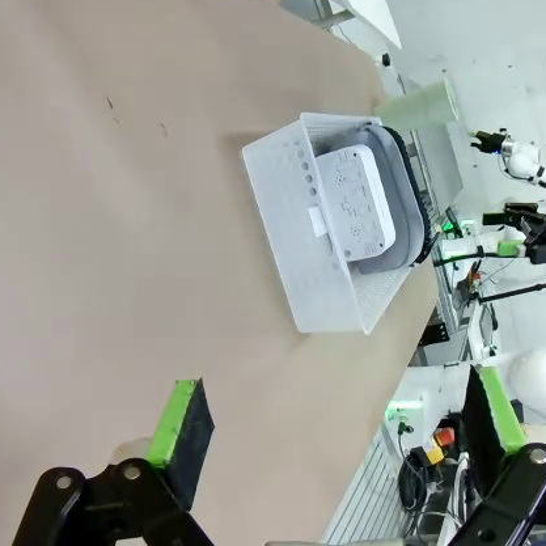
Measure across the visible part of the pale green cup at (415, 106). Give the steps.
True size ≈ 7.2 cm
Endpoints: (410, 92), (422, 127)
Size in the image = √((422 - 410)² + (127 - 92)²) = 37 px
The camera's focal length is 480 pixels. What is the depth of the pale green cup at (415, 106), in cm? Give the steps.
Depth = focal length × true size / size in the image = 480 × 7.2 / 37 = 93.4 cm
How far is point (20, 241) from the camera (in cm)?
22.5
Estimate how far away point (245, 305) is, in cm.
40.1
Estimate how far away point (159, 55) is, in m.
0.364
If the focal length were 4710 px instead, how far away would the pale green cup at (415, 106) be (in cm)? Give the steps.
Depth = focal length × true size / size in the image = 4710 × 7.2 / 37 = 916.5 cm
